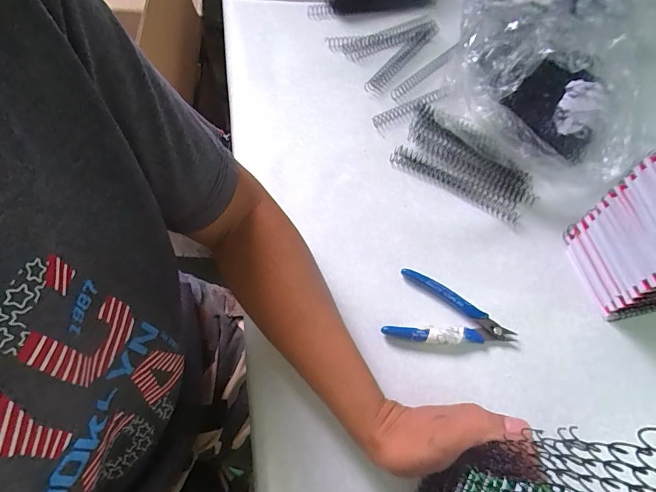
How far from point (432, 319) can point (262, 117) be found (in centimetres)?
31.2

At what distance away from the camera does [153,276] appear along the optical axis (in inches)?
10.11

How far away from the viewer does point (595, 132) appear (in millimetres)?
439

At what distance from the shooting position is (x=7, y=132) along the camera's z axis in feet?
0.525

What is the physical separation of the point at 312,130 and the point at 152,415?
34.3cm

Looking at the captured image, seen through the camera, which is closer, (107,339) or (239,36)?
(107,339)

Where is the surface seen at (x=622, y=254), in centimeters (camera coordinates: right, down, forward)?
(27.4, 0.8, 35.1)

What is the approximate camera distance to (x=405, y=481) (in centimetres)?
29.9

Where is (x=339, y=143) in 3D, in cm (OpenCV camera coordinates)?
(1.3, -12.3, 45.7)

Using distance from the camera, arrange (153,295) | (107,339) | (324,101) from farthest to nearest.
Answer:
(324,101)
(153,295)
(107,339)

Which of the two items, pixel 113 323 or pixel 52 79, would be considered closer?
pixel 52 79

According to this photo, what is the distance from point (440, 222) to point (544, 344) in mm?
156

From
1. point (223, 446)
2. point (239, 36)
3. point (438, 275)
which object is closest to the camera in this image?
point (438, 275)

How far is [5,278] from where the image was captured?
0.539 feet

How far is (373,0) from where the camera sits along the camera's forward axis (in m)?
0.569

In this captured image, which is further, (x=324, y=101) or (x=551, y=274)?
(x=324, y=101)

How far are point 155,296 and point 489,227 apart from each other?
340 mm

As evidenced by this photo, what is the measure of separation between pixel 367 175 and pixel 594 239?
24.3cm

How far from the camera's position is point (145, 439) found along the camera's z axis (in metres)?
0.308

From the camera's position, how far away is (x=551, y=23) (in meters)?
0.395

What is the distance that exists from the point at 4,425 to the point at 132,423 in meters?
0.124

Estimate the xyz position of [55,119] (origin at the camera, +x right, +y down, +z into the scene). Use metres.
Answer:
(-0.126, -0.059, 0.175)

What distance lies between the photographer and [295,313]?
298 millimetres
